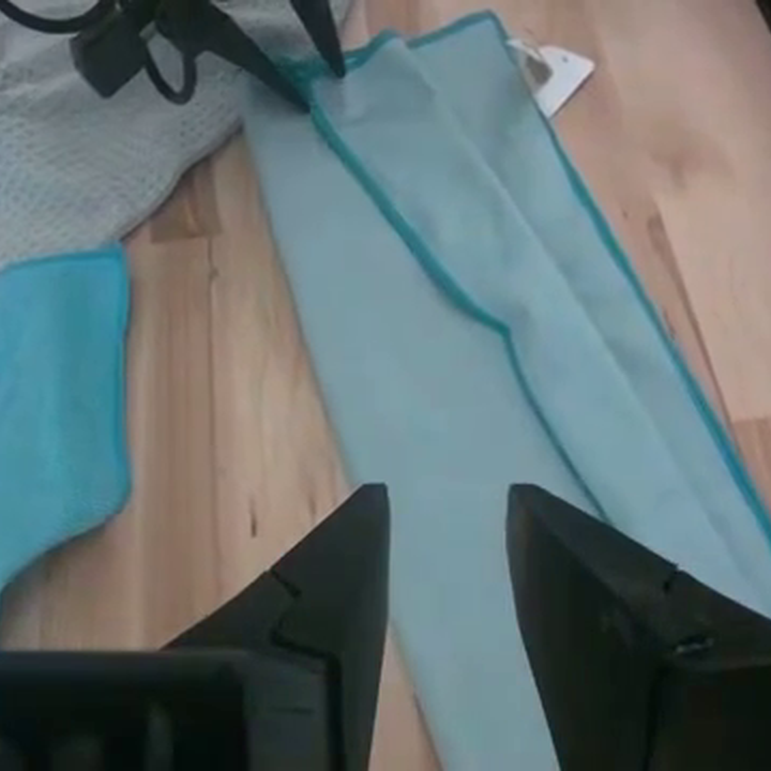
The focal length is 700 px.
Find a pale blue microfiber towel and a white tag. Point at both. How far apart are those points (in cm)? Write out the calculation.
Pale blue microfiber towel: pixel (504, 378), depth ≈ 31.8 cm
White tag: pixel (557, 71), depth ≈ 38.8 cm
Difference in the image plane ≈ 17.8 cm
Depth difference = 38.8 − 31.8 = 7.0 cm
Total distance = √(difference in the image plane² + depth difference²) = √(17.8² + 7.0²) = 19.1 cm
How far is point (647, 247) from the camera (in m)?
0.340
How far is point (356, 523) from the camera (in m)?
0.088
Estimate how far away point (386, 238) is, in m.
0.355
